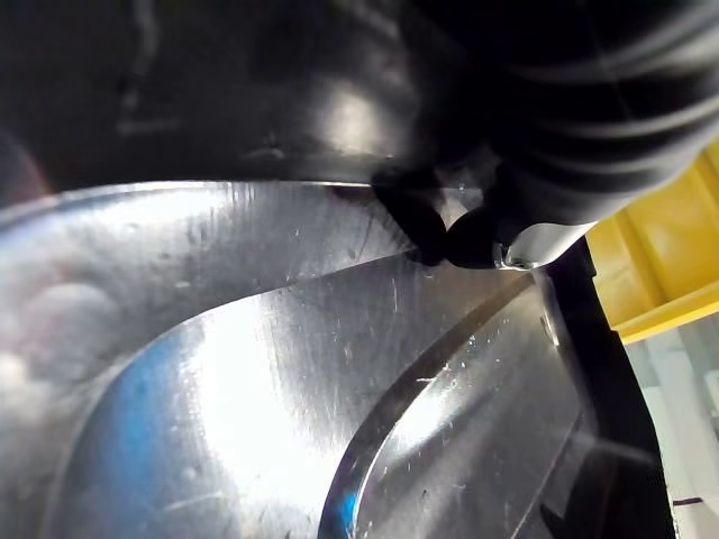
[INFO] estimated depth of the surface at column 373, row 283: 10.3 centimetres
[INFO] dist the surface at column 373, row 283 to the surface at column 154, row 374: 5.9 centimetres
[INFO] depth at the surface at column 272, row 56: 6.2 centimetres
[INFO] depth of the surface at column 285, row 340: 8.7 centimetres
[INFO] the surface at column 154, row 374 depth (from camera): 7.4 centimetres
[INFO] camera range to the surface at column 218, row 256: 8.2 centimetres
